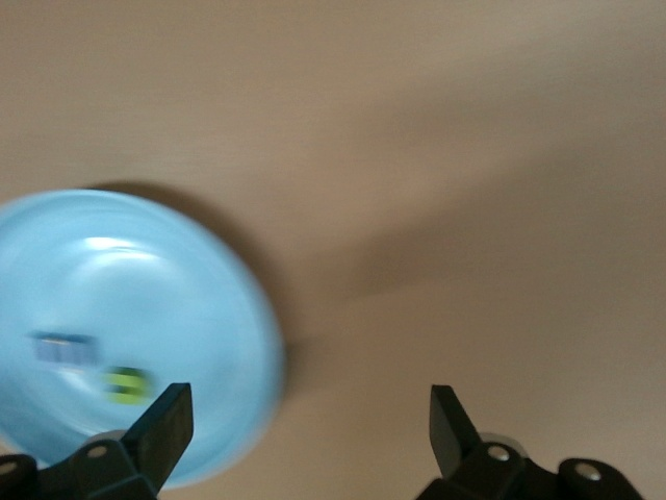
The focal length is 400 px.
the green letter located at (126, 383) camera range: 26.2 cm
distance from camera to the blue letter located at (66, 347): 26.0 cm
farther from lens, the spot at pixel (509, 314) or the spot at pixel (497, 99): the spot at pixel (509, 314)
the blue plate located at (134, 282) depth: 25.1 cm
